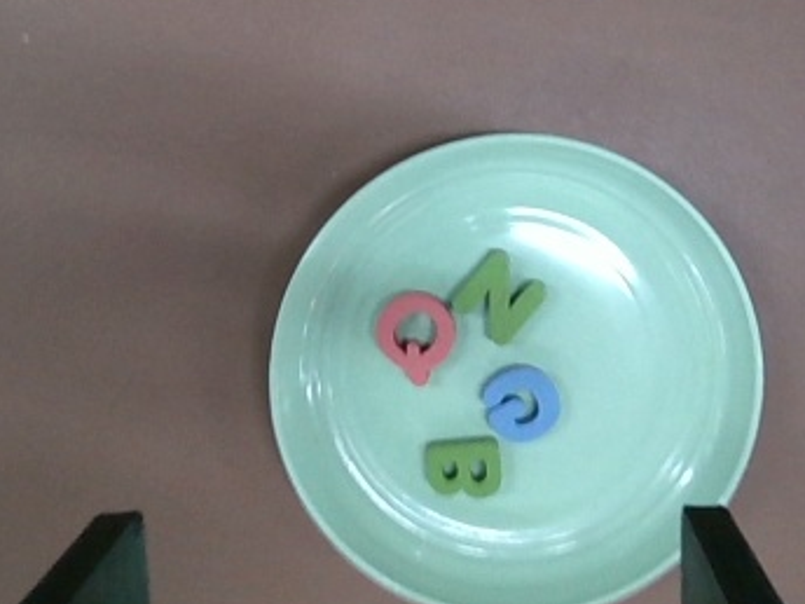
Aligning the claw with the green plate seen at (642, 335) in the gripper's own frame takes 3.3 inches to the right and 1.0 inches down.
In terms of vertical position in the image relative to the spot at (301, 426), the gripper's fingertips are further down.
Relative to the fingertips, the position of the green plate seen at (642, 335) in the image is higher.
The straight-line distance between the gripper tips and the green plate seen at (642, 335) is 9.1 inches.
